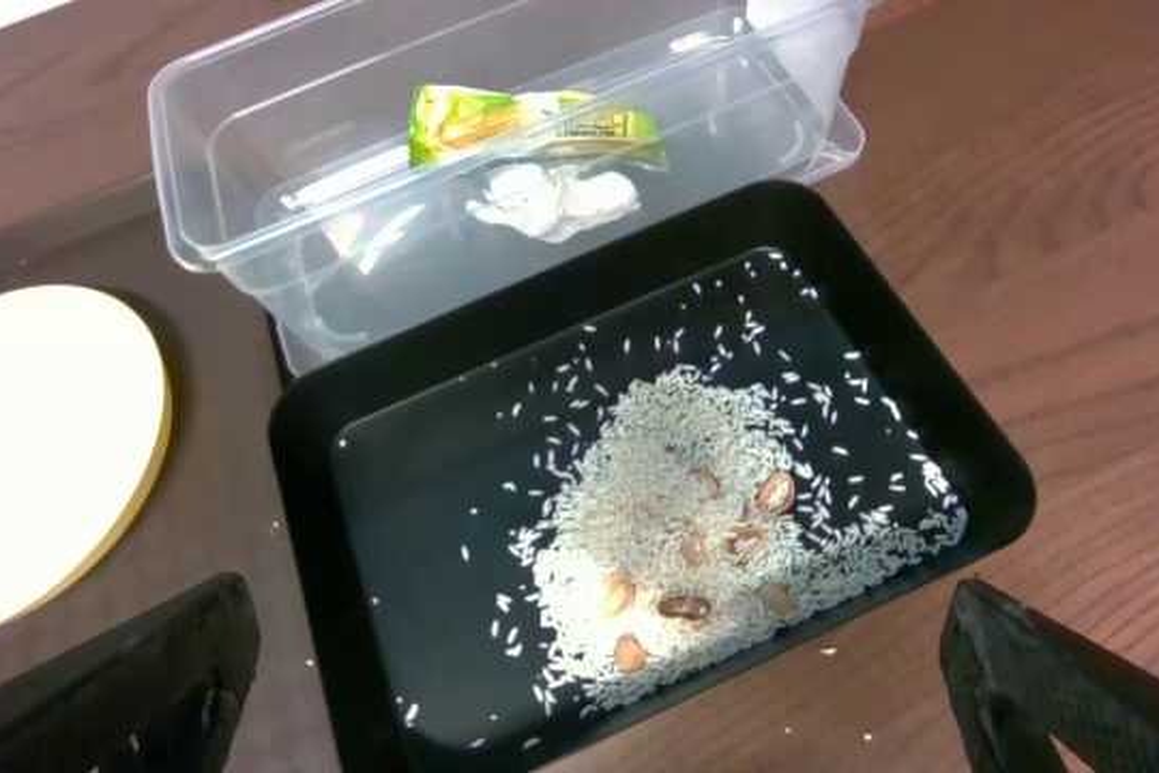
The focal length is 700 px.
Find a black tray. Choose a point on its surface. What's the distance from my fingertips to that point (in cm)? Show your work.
Where the fingertips would meet: pixel (588, 639), depth ≈ 9.5 cm
Black tray: pixel (393, 451), depth ≈ 32.7 cm
Ahead = object depth - fingertip depth = 32.7 - 9.5 = 23.2 cm
Right of the fingertips ≈ -9.2 cm
Down from the fingertips ≈ -0.3 cm
Straight-line distance = sqrt(ahead^2 + right^2 + down^2) = sqrt(23.2^2 + (-9.2)^2 + (-0.3)^2) = 25.0 cm
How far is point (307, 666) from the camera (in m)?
0.290
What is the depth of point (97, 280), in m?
0.399
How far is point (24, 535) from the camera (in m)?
0.328
